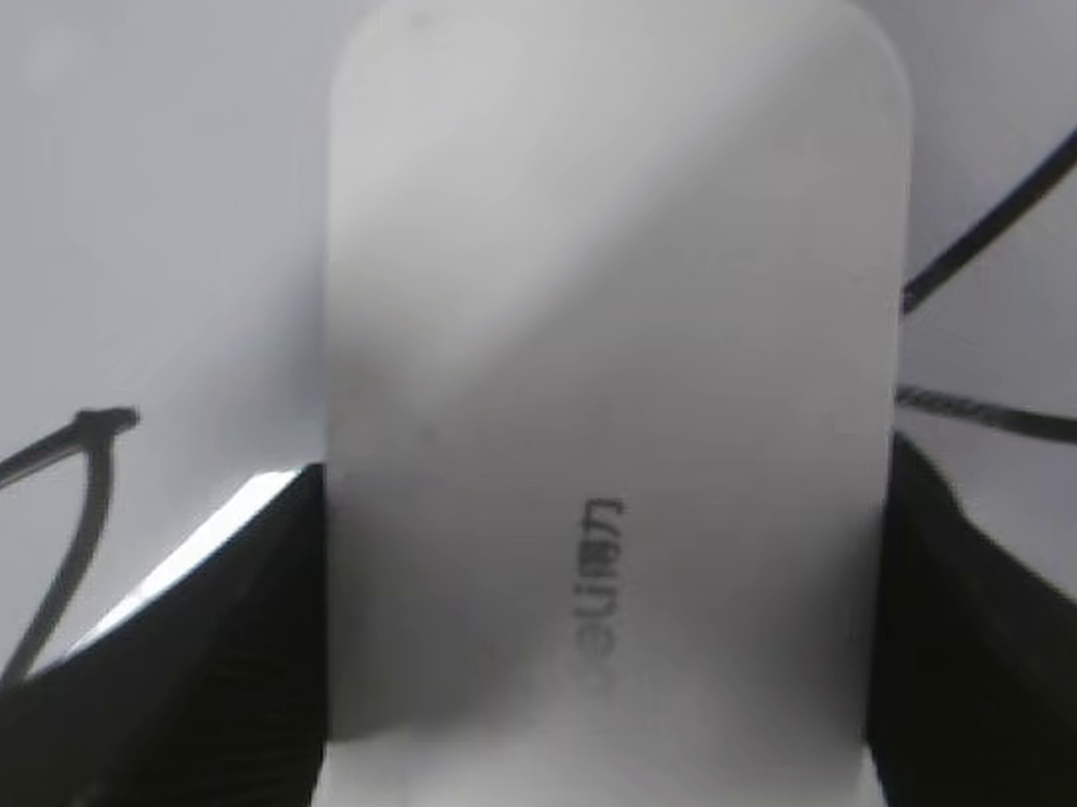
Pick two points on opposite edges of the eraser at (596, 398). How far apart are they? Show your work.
Physical size: about 6.0 cm
Edge pixels: (327, 398), (890, 398)
Size in pixels = 890 - 327 = 563 px
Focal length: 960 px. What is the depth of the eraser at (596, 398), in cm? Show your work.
Distance = focal length * physical size / size in pixels = 960 * 6.0 / 563 = 10.2 cm
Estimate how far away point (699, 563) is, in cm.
10.3
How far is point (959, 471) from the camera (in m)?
0.156
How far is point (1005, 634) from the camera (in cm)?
8.0
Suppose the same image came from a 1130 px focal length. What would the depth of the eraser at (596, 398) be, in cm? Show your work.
Distance = focal length * physical size / size in pixels = 1130 * 6.0 / 563 = 12.0 cm
